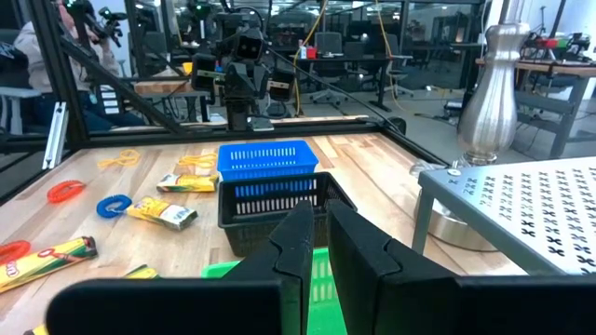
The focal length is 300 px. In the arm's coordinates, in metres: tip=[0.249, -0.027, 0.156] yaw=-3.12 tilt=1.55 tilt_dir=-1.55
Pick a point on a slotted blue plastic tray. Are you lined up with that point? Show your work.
Slotted blue plastic tray: pixel (238, 156)
Going straight down, the gripper lands: below the image
Offset right in the image ≈ -0.117 m
Offset up in the image ≈ 0.414 m
Image right, in the arm's axes = (cos(yaw), sin(yaw)) = (cos(-3.12), sin(-3.12)) = (-1.000, -0.022)
Image up, in the arm's axes = (-sin(yaw), cos(yaw)) = (0.022, -1.000)
Move = offset right × image right + offset up × image up = -0.117 × (-1.000, -0.022) + 0.414 × (0.022, -1.000) = (0.126, -0.411) m
Target = tip + move = (0.249, -0.027) + (0.126, -0.411) = (0.375, -0.438) m
Distance to move = √(0.126² + (-0.411)²) = 0.430 m
Lined up (within 0.02 m)? 0.430 ≥ 0.02, so no
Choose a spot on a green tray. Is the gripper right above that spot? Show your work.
Green tray: pixel (326, 317)
Going straight down, the gripper lands: below the image
Offset right in the image ≈ 0.010 m
Offset up in the image ≈ 0.103 m
Image right, in the arm's axes = (cos(yaw), sin(yaw)) = (cos(-3.12), sin(-3.12)) = (-1.000, -0.022)
Image up, in the arm's axes = (-sin(yaw), cos(yaw)) = (0.022, -1.000)
Move = offset right × image right + offset up × image up = 0.010 × (-1.000, -0.022) + 0.103 × (0.022, -1.000) = (-0.008, -0.103) m
Target = tip + move = (0.249, -0.027) + (-0.008, -0.103) = (0.241, -0.130) m
Distance to move = √((-0.008)² + (-0.103)²) = 0.103 m
Lined up (within 0.02 m)? 0.103 ≥ 0.02, so no
